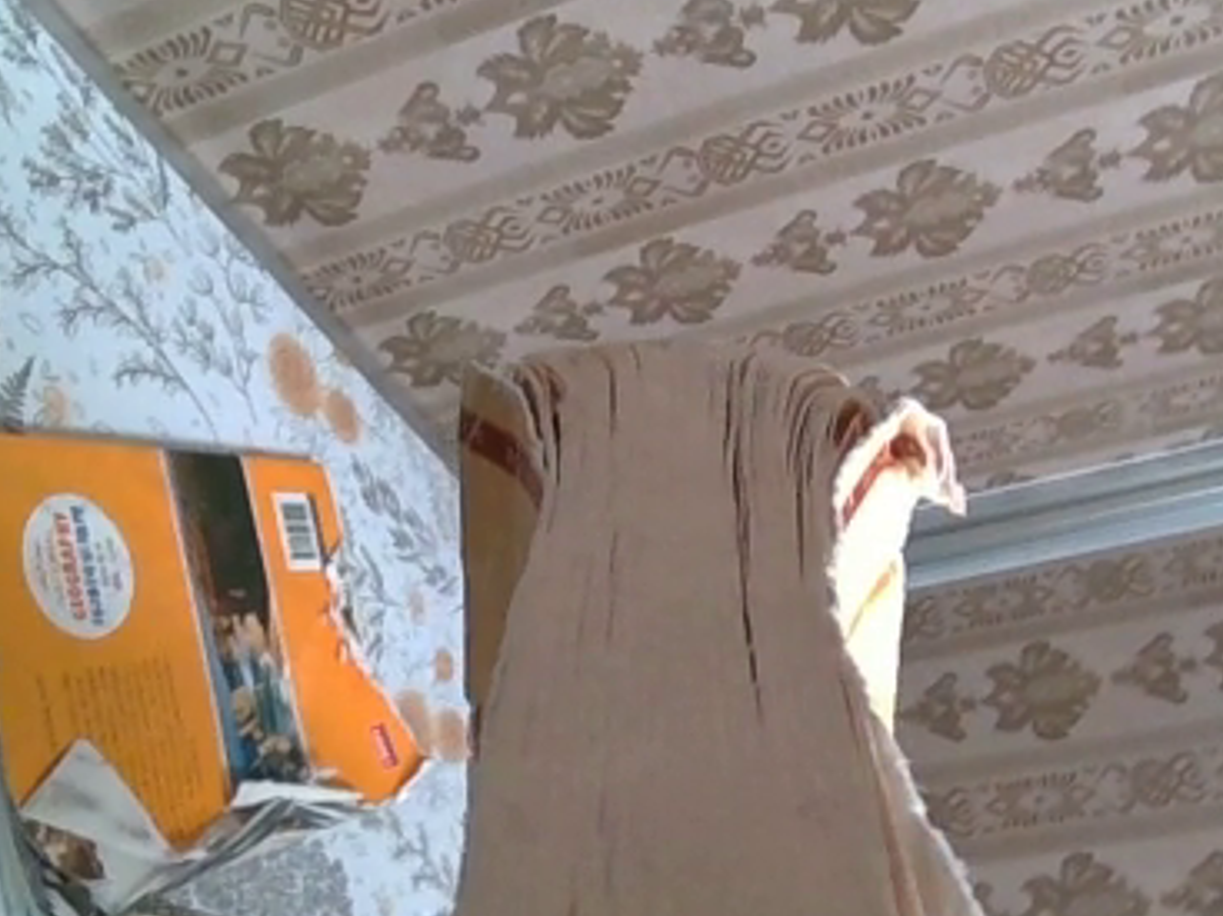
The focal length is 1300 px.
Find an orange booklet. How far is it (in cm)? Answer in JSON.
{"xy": [181, 707], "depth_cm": 47.0}
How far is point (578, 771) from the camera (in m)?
0.062
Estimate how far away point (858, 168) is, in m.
0.623
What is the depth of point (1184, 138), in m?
0.611
